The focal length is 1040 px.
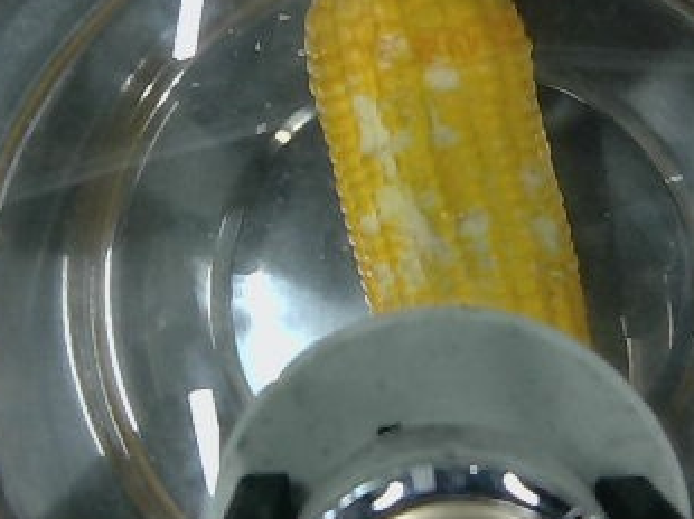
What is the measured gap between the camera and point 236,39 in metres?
0.229

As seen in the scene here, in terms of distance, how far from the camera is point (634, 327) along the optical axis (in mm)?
277

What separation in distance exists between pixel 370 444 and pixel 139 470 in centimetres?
12.8

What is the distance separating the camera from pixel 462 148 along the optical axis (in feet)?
0.721

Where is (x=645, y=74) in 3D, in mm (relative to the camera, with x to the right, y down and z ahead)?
(73, -45, 249)

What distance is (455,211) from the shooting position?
22.2cm

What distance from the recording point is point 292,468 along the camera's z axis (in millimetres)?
152

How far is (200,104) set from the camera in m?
0.243

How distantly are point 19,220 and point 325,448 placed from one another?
9.6 centimetres

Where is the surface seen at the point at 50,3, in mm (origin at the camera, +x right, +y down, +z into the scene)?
(-55, -47, 190)

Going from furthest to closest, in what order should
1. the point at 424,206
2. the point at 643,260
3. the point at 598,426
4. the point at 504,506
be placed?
the point at 643,260
the point at 424,206
the point at 598,426
the point at 504,506

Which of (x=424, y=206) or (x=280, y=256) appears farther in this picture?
(x=280, y=256)

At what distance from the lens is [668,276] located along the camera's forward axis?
0.272 meters

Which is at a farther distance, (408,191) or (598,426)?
(408,191)

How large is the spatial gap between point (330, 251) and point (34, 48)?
0.115 metres

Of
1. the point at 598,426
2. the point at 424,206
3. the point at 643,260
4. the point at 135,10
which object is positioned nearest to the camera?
the point at 598,426

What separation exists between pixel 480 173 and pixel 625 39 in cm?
5.4

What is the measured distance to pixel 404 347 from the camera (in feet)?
0.509

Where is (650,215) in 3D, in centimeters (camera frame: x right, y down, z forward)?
(7.9, -1.1, 27.1)

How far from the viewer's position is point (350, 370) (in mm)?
155

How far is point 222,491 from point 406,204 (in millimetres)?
84

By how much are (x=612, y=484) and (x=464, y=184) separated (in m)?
0.084

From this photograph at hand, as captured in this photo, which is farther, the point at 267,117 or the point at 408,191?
the point at 267,117
